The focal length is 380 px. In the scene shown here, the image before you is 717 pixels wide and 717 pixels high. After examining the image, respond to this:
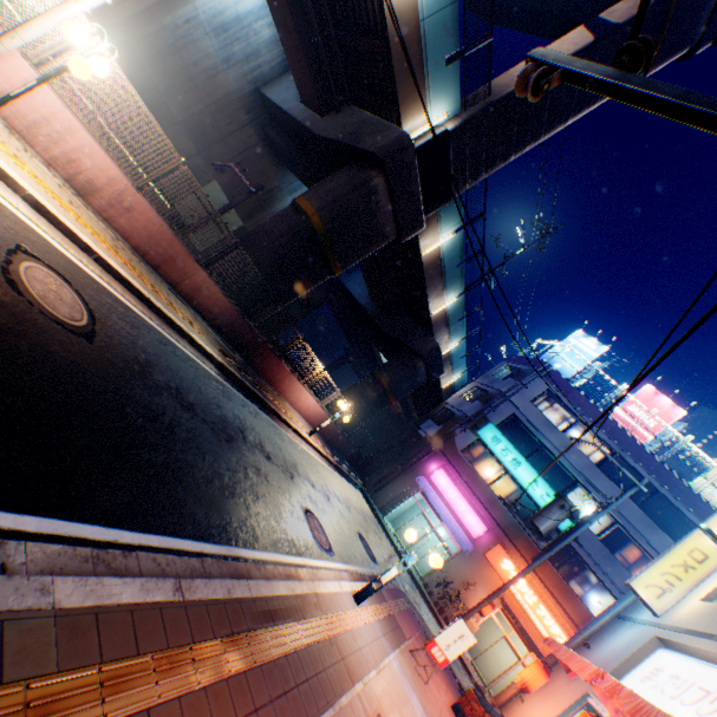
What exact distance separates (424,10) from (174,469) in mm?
13975

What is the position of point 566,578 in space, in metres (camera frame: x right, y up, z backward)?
(11.77, -12.44, -21.57)

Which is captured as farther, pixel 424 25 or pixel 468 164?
pixel 468 164

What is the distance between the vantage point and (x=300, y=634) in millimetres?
5350

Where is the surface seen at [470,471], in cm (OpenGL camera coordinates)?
(738, -746, -2499)

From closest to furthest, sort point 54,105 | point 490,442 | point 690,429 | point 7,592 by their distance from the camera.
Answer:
point 7,592
point 54,105
point 490,442
point 690,429

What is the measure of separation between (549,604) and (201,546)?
921 inches

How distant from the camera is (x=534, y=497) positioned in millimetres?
23256

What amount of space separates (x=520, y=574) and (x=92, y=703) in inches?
581

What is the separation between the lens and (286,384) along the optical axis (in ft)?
53.4

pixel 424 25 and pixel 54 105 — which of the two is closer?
pixel 54 105

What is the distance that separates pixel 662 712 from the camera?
4.38 meters

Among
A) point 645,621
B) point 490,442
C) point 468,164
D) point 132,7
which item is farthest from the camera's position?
point 490,442

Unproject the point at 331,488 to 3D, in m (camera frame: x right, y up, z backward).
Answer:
(-1.12, -5.34, -15.59)

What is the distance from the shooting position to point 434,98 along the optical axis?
13.2 m

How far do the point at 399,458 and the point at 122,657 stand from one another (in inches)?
978

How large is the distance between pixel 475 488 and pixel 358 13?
24265mm

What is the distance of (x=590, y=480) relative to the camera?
75.7ft

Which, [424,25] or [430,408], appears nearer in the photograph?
[424,25]

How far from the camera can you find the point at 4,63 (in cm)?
624

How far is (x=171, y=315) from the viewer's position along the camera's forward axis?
353 inches

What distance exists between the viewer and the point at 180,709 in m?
2.93

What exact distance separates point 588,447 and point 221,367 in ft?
78.5
